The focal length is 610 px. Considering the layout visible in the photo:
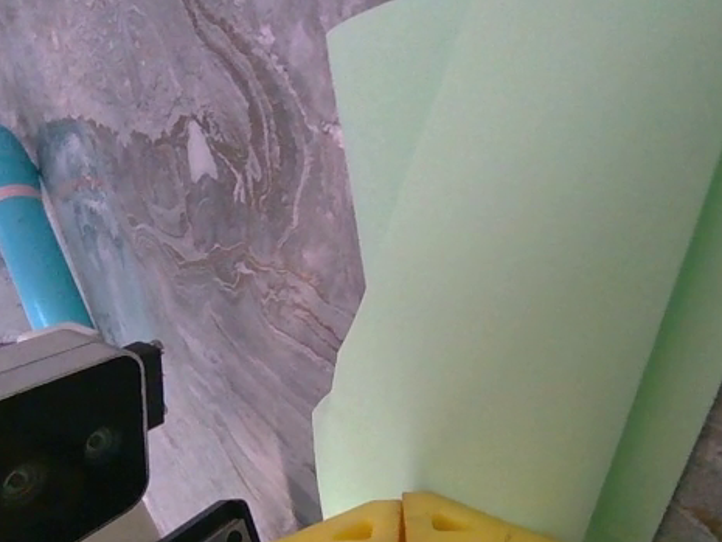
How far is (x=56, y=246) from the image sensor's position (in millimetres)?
414

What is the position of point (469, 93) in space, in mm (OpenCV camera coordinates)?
(15, -24, 83)

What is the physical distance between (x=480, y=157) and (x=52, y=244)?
1.299 feet

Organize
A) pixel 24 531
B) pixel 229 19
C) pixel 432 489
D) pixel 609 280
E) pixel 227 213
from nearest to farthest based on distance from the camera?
pixel 609 280
pixel 432 489
pixel 24 531
pixel 229 19
pixel 227 213

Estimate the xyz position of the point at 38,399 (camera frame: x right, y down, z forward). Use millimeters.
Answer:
(-64, 26, 123)

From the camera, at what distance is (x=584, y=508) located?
0.08 meters

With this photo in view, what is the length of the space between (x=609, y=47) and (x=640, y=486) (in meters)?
0.05

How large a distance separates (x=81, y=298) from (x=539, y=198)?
0.38m

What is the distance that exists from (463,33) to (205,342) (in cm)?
16.0

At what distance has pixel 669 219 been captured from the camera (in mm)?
64

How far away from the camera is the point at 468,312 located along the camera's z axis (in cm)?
8.6

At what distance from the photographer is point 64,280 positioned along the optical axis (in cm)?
39.9

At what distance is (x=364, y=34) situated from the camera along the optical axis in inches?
4.11

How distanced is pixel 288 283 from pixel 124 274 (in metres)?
0.17

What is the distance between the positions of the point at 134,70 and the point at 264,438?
0.13 meters

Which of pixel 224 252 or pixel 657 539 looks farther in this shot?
pixel 224 252

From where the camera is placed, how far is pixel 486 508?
85mm

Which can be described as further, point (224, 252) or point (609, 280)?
point (224, 252)

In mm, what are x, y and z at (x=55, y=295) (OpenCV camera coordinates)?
(-191, 16, 389)

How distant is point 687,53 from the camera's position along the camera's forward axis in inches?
2.36

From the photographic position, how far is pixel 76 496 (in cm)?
13.5

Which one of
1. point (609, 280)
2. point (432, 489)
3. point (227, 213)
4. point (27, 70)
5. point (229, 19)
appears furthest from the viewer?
point (27, 70)
